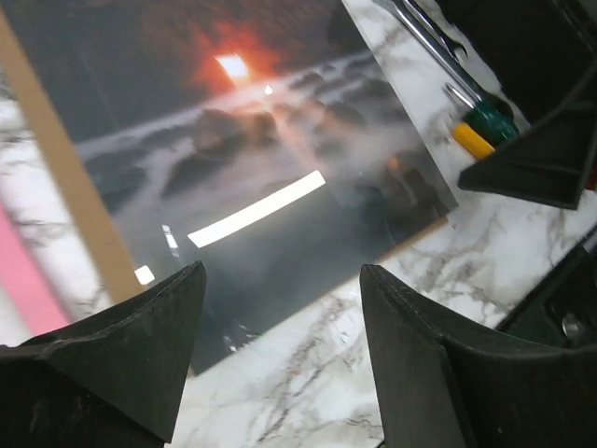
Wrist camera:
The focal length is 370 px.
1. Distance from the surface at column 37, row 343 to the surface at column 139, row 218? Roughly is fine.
roughly 0.21 m
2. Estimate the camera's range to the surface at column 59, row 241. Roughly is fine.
roughly 0.25 m
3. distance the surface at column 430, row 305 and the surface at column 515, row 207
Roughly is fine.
roughly 0.38 m
